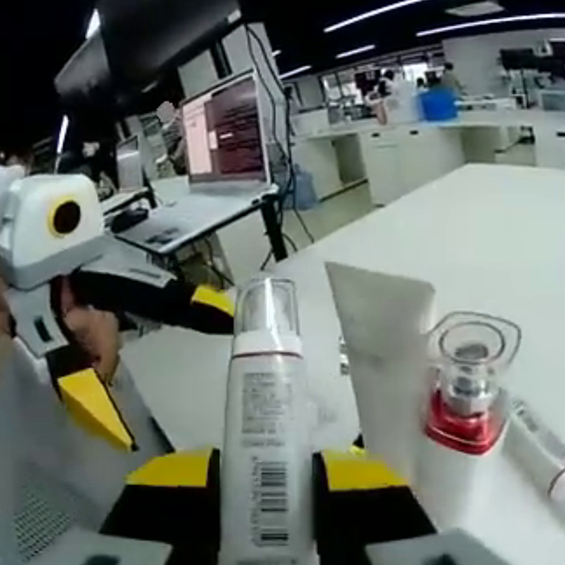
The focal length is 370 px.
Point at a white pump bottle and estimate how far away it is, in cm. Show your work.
Position in the image: (267, 438)
Edges: (225, 435), (311, 435)
Size in pixels = 311 - 225 = 86 px
Physical size ≈ 2.7 cm
Distance from the camera = focal length * physical size / size in pixels = 370 * 2.7 / 86 = 11.6 cm
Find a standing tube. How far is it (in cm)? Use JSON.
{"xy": [384, 360], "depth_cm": 16.7}
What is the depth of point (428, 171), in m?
2.45
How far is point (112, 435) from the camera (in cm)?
16.5
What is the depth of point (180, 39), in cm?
53.4
